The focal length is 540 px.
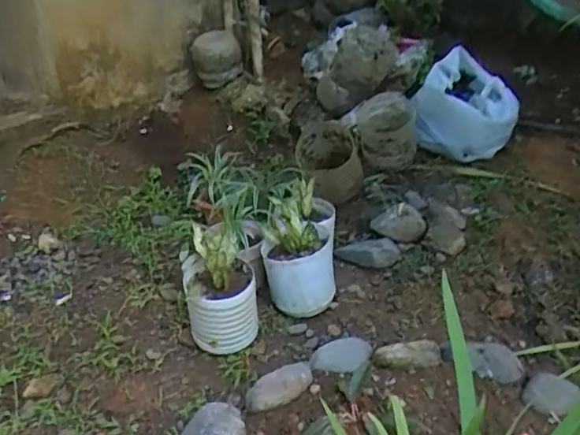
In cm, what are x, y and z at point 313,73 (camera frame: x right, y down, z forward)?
(8.6, -53.2, 201.2)

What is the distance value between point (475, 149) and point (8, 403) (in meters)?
1.355

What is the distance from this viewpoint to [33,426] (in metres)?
1.042

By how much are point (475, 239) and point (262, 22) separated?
106.0 cm

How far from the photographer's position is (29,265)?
143.8 centimetres

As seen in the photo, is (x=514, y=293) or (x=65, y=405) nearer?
(x=65, y=405)

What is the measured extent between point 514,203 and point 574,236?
0.177 metres

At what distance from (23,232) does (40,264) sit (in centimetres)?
12.8

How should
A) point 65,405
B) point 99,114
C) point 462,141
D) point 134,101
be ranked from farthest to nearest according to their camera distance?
1. point 134,101
2. point 99,114
3. point 462,141
4. point 65,405

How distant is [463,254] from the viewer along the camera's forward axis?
1381mm

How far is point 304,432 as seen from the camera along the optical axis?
92.3cm

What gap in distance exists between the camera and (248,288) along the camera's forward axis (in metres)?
1.102

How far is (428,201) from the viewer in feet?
5.000

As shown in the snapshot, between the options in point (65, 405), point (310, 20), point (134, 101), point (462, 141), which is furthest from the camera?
point (310, 20)

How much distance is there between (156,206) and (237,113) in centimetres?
48.2

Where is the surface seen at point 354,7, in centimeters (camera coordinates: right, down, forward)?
(24.8, -81.2, 210.4)

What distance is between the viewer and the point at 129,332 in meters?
1.247

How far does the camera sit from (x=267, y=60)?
211.6 centimetres

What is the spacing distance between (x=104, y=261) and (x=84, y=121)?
1.890 ft

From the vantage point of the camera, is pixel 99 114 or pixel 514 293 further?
pixel 99 114

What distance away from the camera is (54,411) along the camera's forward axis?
3.475ft

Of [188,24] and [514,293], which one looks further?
[188,24]

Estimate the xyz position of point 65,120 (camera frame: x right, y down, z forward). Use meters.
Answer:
(-0.711, -0.307, 1.719)
